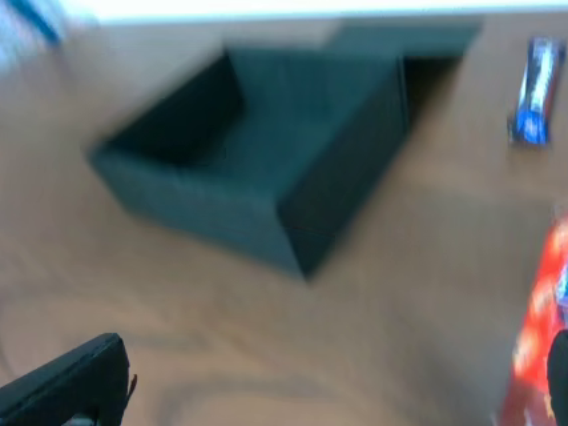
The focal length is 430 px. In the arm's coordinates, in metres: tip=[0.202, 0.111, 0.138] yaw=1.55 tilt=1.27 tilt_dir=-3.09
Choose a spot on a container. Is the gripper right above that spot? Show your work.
Container: at (254, 157)
Spot straight below the gripper: below the picture
Error right in the picture ≈ -0.112 m
Error up in the picture ≈ 0.300 m
Picture right, in the arm's axes = (cos(yaw), sin(yaw)) = (cos(1.55), sin(1.55)) = (0.021, 1.000)
Picture up, in the arm's axes = (-sin(yaw), cos(yaw)) = (-1.000, 0.021)
Move = error right × picture right + error up × picture up = -0.112 × (0.021, 1.000) + 0.300 × (-1.000, 0.021) = (-0.302, -0.106) m
New position = tip + move = (0.202, 0.111) + (-0.302, -0.106) = (-0.100, 0.005) m
Distance to move = √((-0.302)² + (-0.106)²) = 0.320 m
Lined up (within 0.02 m)? 0.320 ≥ 0.02, so no
